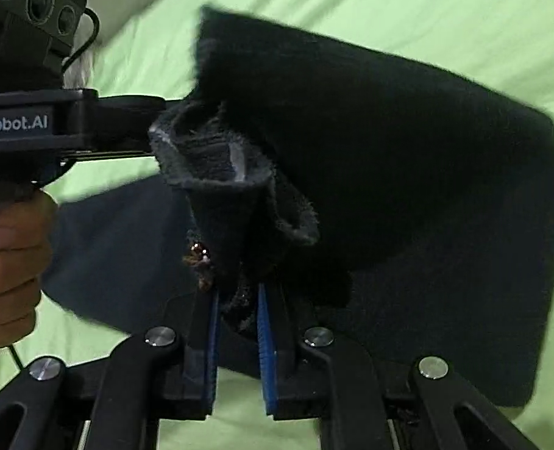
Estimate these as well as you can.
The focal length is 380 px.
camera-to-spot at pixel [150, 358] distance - 0.073m.
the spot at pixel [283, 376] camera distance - 0.075m.
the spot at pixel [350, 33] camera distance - 0.262m.
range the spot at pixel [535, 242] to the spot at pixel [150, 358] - 0.169m.
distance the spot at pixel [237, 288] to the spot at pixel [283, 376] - 0.037m.
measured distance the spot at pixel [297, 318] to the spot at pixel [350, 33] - 0.247m.
